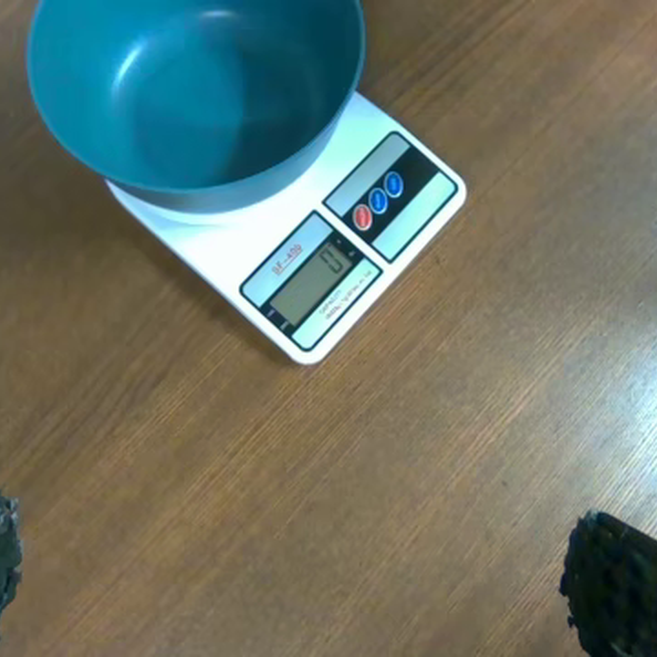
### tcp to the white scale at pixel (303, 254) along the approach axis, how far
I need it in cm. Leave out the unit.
26.3

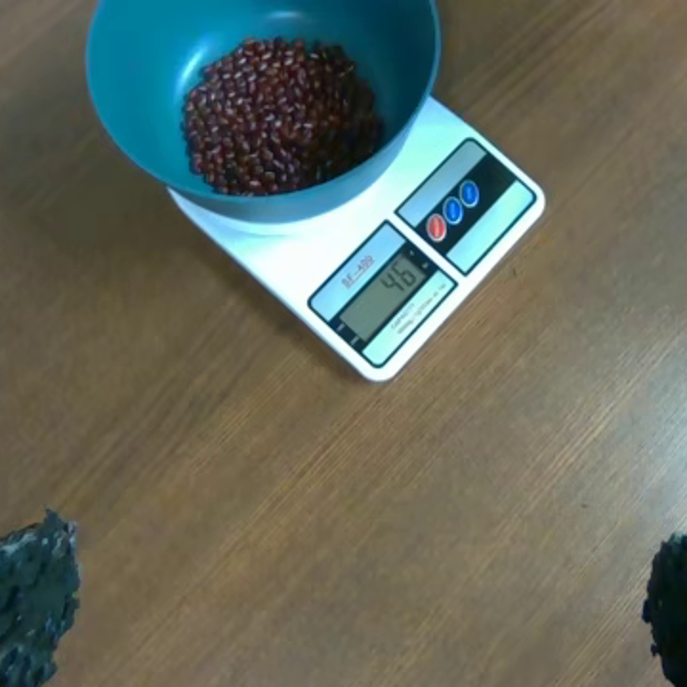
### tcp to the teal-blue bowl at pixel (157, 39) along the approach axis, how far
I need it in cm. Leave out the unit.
30.0

